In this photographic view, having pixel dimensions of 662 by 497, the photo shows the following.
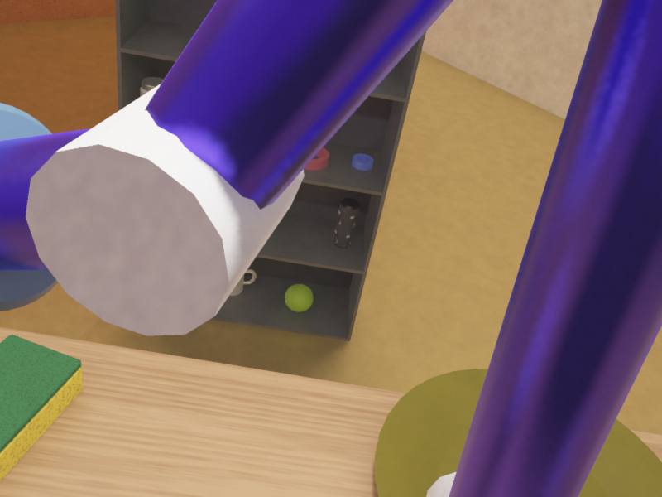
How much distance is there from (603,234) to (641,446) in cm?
48.7

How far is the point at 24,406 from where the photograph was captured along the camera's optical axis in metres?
0.480

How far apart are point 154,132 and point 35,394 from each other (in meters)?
0.410

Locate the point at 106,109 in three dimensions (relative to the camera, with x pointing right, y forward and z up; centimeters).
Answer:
(-96.4, 276.7, 59.5)

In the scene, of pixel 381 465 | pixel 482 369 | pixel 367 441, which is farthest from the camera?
pixel 482 369

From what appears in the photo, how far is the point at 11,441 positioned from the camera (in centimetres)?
46.3

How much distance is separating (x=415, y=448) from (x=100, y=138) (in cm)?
45.0

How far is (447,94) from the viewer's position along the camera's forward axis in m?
3.603

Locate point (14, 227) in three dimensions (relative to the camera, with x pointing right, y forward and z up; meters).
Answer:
(-0.089, 0.182, 0.006)

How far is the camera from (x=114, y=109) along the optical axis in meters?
2.779

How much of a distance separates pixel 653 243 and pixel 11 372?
48.8 cm

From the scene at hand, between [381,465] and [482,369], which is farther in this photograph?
[482,369]

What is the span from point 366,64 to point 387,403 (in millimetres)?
482

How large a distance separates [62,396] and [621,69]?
0.487 m

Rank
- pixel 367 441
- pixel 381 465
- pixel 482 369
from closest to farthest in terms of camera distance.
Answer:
pixel 381 465 → pixel 367 441 → pixel 482 369

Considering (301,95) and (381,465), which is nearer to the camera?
(301,95)

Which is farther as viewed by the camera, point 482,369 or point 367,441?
point 482,369

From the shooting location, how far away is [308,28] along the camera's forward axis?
0.132 metres

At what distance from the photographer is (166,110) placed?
15.1 cm

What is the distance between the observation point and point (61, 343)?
0.580 m

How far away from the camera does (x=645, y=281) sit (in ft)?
0.527

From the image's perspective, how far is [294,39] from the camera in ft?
0.439

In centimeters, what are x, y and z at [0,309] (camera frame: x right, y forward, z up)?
(-10.7, 20.9, -2.0)
